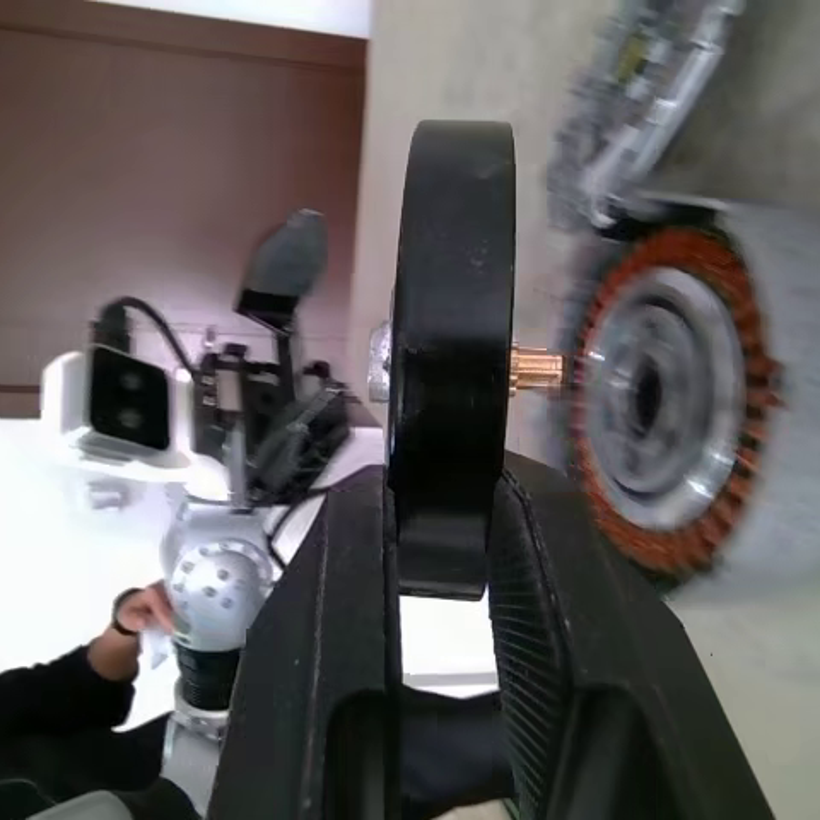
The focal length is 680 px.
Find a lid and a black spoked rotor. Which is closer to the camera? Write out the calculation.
Lid: pixel (661, 50), depth ≈ 16.9 cm
Black spoked rotor: pixel (456, 246), depth ≈ 8.7 cm
Depths: 8.7 < 16.9
Answer: black spoked rotor
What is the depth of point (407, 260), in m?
0.088
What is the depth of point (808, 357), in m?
0.120
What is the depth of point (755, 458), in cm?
12.5
